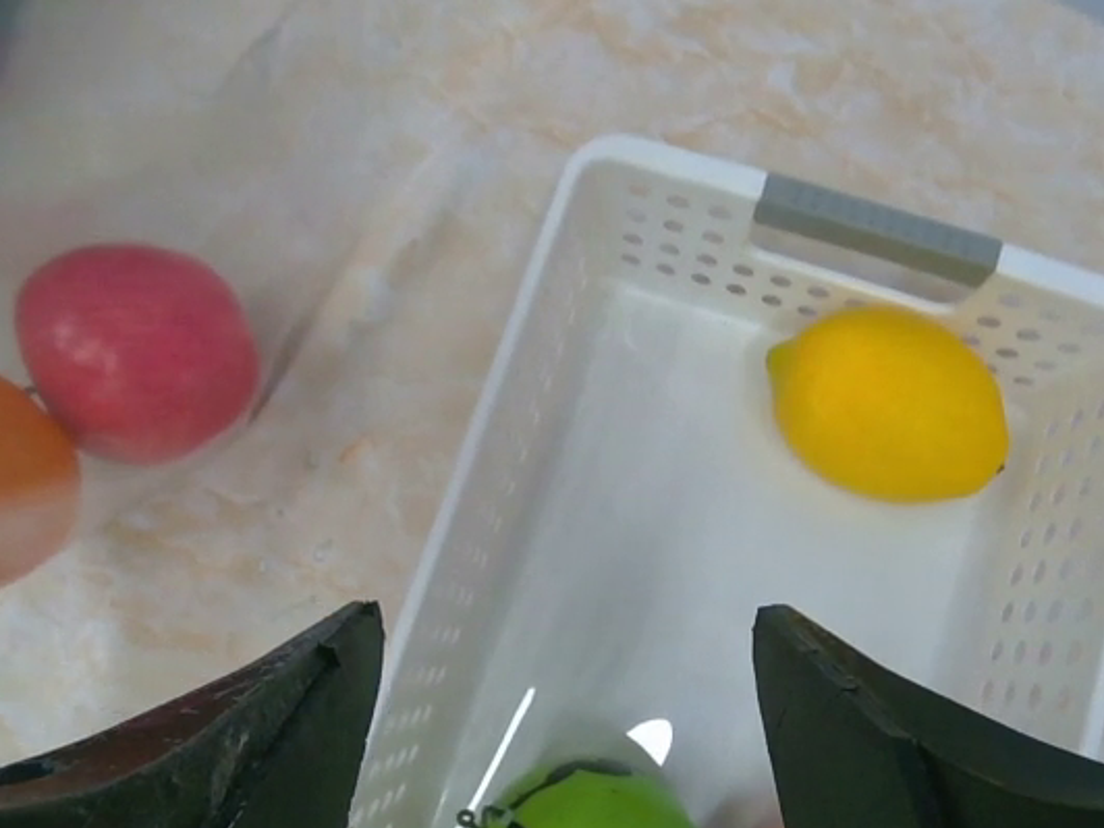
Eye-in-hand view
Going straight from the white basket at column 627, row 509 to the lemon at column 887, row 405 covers 4.3 in.
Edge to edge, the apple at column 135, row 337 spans 2.8 in.
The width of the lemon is 3.0 in.
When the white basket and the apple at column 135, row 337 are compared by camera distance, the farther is the white basket.
